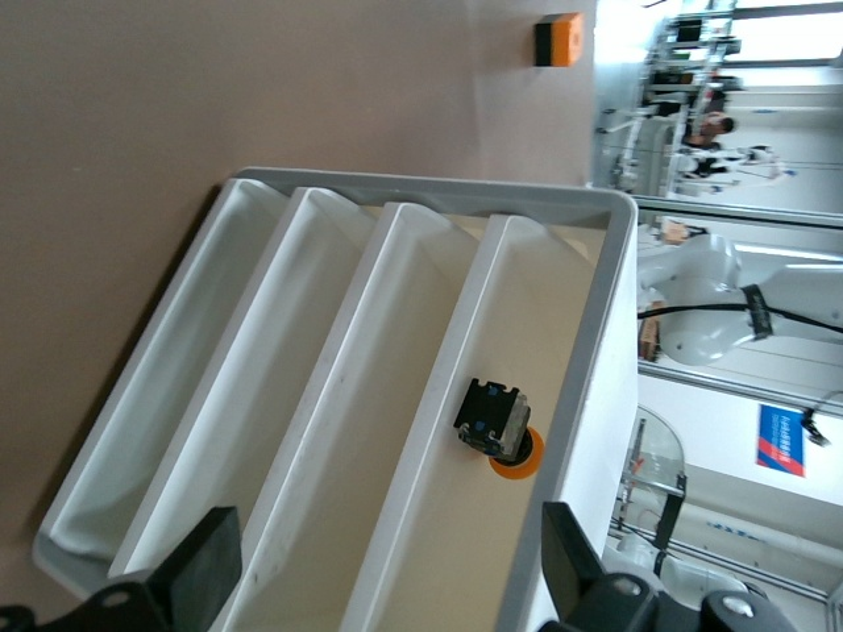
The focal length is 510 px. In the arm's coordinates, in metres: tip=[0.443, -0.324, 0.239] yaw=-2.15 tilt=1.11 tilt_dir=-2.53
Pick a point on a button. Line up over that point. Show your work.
Button: at (498, 424)
Spot straight below the gripper: (3, 354)
Offset right in the picture ≈ 0.117 m
Offset up in the picture ≈ -0.042 m
Picture right, in the arm's axes = (cos(yaw), sin(yaw)) = (cos(-2.15), sin(-2.15)) = (-0.547, -0.837)
Picture up, in the arm's axes = (-sin(yaw), cos(yaw)) = (0.837, -0.547)
Move = offset right × picture right + offset up × picture up = 0.117 × (-0.547, -0.837) + (-0.042) × (0.837, -0.547) = (-0.099, -0.075) m
New position = tip + move = (0.443, -0.324) + (-0.099, -0.075) = (0.344, -0.399) m
Length of the move = √((-0.099)² + (-0.075)²) = 0.124 m
Lined up before moving (within 0.02 m)? 0.124 ≥ 0.02, so no
